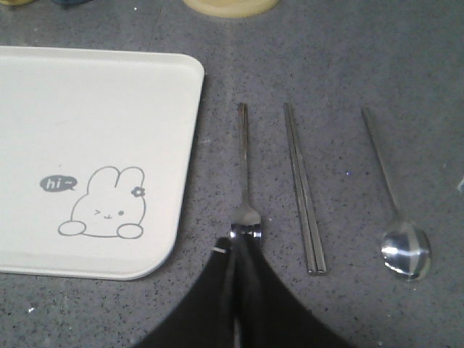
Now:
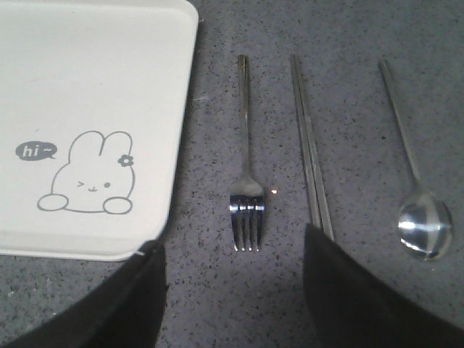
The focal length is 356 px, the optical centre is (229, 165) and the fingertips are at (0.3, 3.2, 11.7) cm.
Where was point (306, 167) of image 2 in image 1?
[298, 198]
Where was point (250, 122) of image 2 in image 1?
[249, 159]
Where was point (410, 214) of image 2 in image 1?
[392, 239]
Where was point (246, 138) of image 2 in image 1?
[245, 173]
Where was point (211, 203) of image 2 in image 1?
[214, 229]
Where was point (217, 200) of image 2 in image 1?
[219, 226]
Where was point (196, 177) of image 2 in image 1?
[200, 207]
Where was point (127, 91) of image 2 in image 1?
[140, 133]
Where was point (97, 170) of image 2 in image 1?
[112, 200]
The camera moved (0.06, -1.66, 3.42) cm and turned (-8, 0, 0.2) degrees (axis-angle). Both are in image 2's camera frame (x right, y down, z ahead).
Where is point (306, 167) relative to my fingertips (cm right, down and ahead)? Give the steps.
In image 1: (298, 198)
Lens distortion: small
Without the rotation = (298, 198) rotated by (8, 0, -0.2) degrees = (298, 148)
Parallax in y = 148 - 167 = -19 px
Pixels from centre = 148 - 165 = -17 px
Depth = (focal length × move down - pixels from centre × move ahead) / parallax = (356 × (-1.66) - (-17) × 3.42) / (-19) = (-590.96 - (-58.14)) / (-19) = -532.82 / (-19) = 28.0 cm
Right of the camera = (x - centre x) × depth / focal length = (306 - 229) × 28.0 / 356 = 6.1 cm
Down from the camera = (y - centre y) × depth / focal length = (167 - 165) × 28.0 / 356 = 0.2 cm
From the fingertips = (right, down, depth) - fingertips = (6.1, 0.2, 28.0) - (0.3, 3.2, 11.7) = (5.8, -3.0, 16.3) cm
Between the fingers? no
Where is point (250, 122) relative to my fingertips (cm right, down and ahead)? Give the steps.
In image 1: (249, 159)
Lens distortion: small
Without the rotation = (249, 159) rotated by (8, 0, -0.2) degrees = (249, 109)
Parallax in y = 109 - 122 = -13 px
Pixels from centre = 109 - 165 = -56 px
Depth = (focal length × move down - pixels from centre × move ahead) / parallax = (356 × (-1.66) - (-56) × 3.42) / (-13) = (-590.96 - (-191.52)) / (-13) = -399.44 / (-13) = 30.7 cm
Right of the camera = (x - centre x) × depth / focal length = (250 - 229) × 30.7 / 356 = 1.8 cm
Down from the camera = (y - centre y) × depth / focal length = (122 - 165) × 30.7 / 356 = -3.7 cm
From the fingertips = (right, down, depth) - fingertips = (1.8, -3.7, 30.7) - (0.3, 3.2, 11.7) = (1.5, -6.9, 19.0) cm
Between the fingers? no
